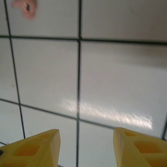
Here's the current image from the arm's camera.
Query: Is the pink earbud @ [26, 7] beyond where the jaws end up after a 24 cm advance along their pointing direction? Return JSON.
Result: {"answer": false}
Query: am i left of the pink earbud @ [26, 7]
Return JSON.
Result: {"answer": false}
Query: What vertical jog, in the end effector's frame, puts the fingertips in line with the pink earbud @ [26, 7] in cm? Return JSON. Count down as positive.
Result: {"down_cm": -8.1}
